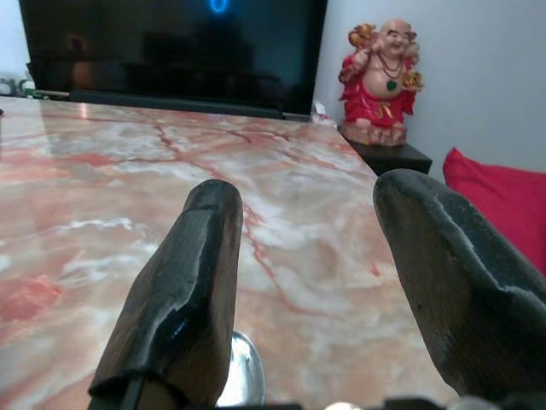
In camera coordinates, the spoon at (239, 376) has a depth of 17 centimeters.
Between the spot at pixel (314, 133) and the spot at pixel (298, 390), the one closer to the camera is the spot at pixel (298, 390).
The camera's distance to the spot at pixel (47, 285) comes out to 25 centimeters.
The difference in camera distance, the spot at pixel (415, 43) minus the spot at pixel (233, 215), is 127 centimeters.
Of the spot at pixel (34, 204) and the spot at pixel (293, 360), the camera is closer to the spot at pixel (293, 360).
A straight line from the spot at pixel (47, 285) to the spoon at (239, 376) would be 17 centimeters long.
